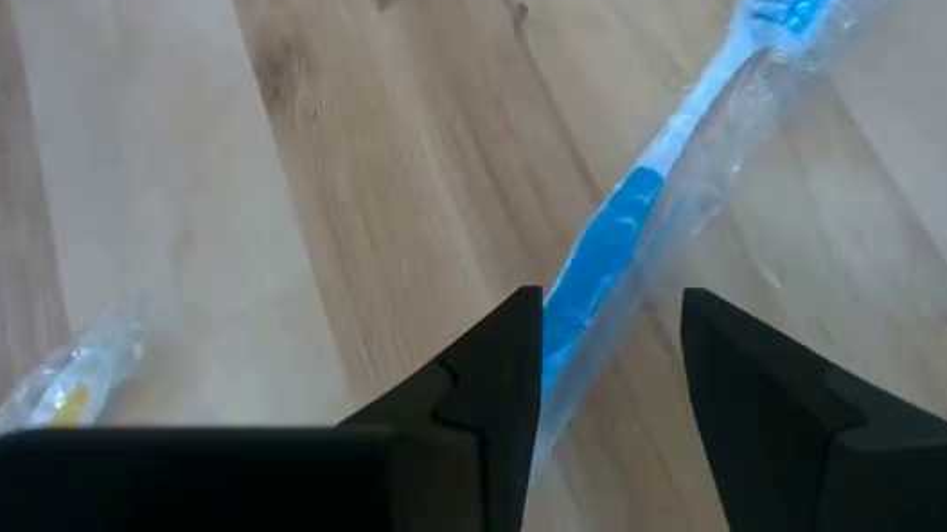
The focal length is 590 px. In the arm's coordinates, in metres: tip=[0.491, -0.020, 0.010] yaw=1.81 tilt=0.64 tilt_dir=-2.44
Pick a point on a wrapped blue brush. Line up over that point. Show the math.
Wrapped blue brush: pixel (703, 171)
Going straight down, the gripper lands at: (632, 313)
Error right in the picture ~ 0.017 m
Error up in the picture ~ 0.030 m
Picture right, in the arm's axes = (cos(yaw), sin(yaw)) = (cos(1.81), sin(1.81)) = (-0.237, 0.972)
Picture up, in the arm's axes = (-sin(yaw), cos(yaw)) = (-0.972, -0.237)
Move = error right * picture right + error up * picture up = 0.017 * (-0.237, 0.972) + 0.030 * (-0.972, -0.237) = (-0.033, 0.009) m
New position = tip + move = (0.491, -0.020) + (-0.033, 0.009) = (0.458, -0.011) m
Length of the move = sqrt((-0.033)**2 + 0.009**2) = 0.034 m
Lined up before the move (within 0.02 m)? 0.034 >= 0.02, so no
